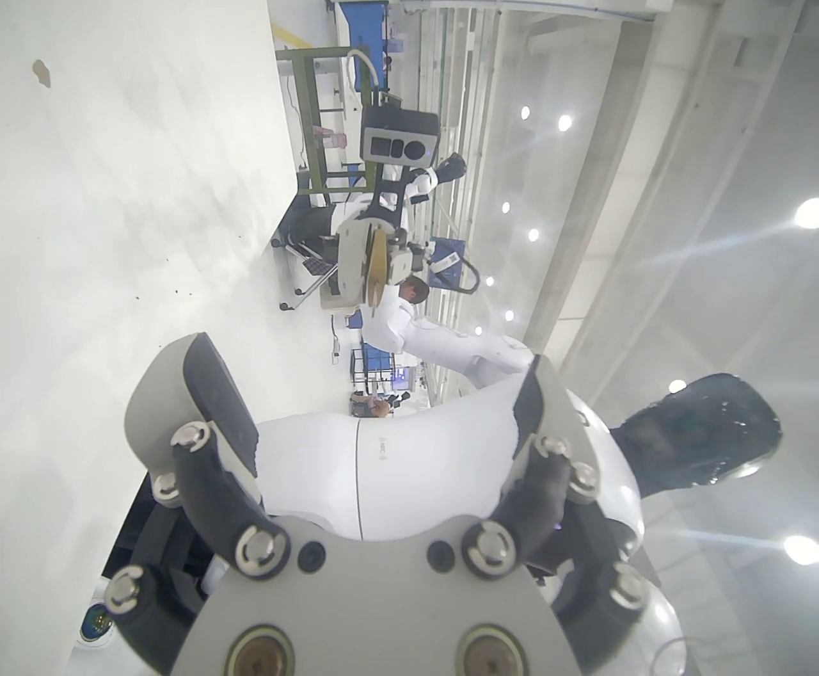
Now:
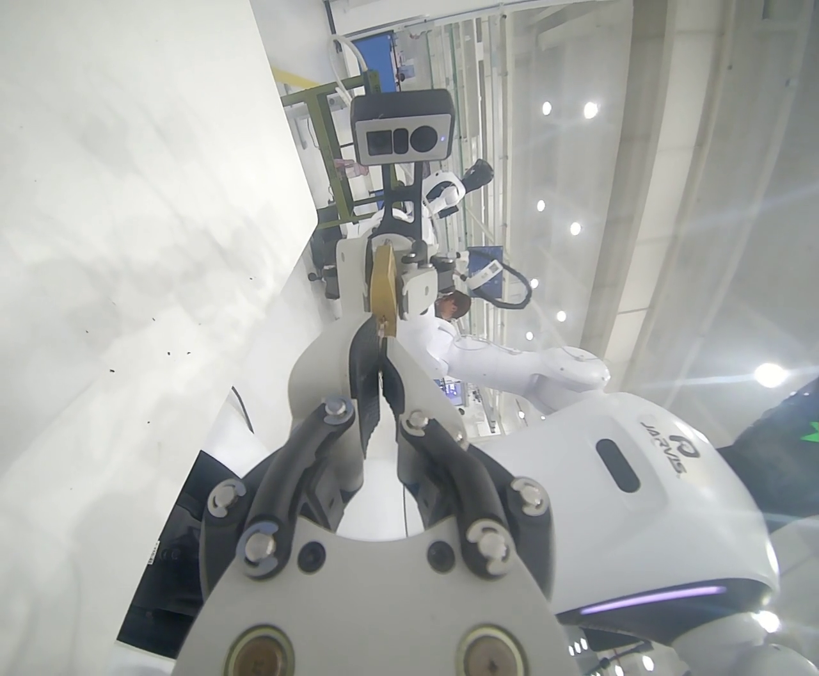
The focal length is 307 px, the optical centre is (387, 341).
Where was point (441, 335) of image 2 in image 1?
[401, 313]
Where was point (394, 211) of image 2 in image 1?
[381, 199]
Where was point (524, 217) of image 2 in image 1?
[489, 217]
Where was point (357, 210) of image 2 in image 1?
[329, 182]
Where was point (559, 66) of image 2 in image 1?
[543, 75]
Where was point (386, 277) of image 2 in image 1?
[382, 253]
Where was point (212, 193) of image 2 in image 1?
[216, 152]
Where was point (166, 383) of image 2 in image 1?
[173, 316]
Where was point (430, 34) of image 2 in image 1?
[425, 13]
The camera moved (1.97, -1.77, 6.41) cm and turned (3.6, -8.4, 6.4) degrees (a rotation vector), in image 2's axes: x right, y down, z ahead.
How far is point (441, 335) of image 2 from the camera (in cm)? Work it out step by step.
Same point in image 1: (401, 313)
Lens distortion: small
With the camera's turn undone = (401, 313) rotated by (-3.6, 8.4, -6.4) degrees = (444, 328)
Disparity in y = 328 - 335 = -7 px, too small to triangulate
Depth ≈ 60.5 cm
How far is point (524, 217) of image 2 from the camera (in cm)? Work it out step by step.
Same point in image 1: (489, 217)
Lens distortion: small
With the camera's turn undone = (489, 217) rotated by (-3.6, 8.4, -6.4) degrees = (524, 219)
Disparity in y = 219 - 217 = 2 px, too small to triangulate
Depth ≈ 494.1 cm
